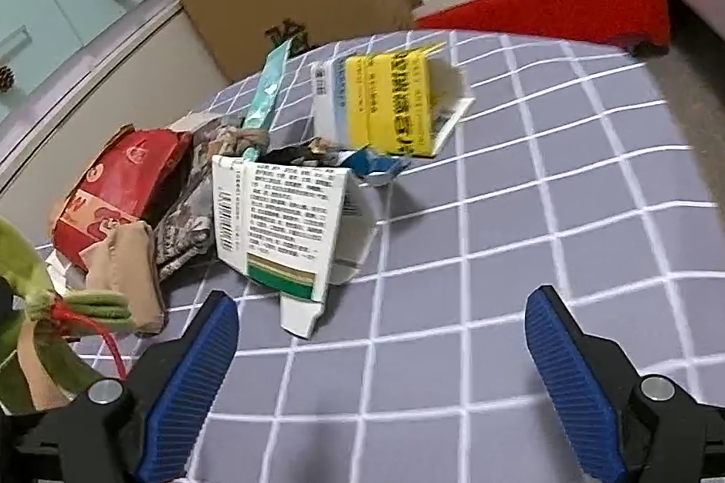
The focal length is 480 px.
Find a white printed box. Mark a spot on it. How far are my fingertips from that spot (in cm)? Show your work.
Where the fingertips would meet: at (386, 302), depth: about 12.9 cm
White printed box: at (287, 213), depth: about 19.8 cm
Ahead = object depth - fingertip depth = 19.8 - 12.9 = 6.9 cm
Right of the fingertips: about -4.1 cm
Down from the fingertips: about -1.9 cm
Straight-line distance = sqrt(ahead^2 + right^2 + down^2) = sqrt(6.9^2 + (-4.1)^2 + (-1.9)^2) = 8.2 cm
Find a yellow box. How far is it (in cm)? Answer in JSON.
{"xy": [387, 105], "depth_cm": 26.2}
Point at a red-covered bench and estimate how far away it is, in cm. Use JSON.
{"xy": [573, 5], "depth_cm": 129.4}
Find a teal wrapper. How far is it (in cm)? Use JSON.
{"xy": [268, 89], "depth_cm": 28.9}
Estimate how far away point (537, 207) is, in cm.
19.7
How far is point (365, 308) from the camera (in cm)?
19.6
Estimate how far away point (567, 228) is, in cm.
18.1
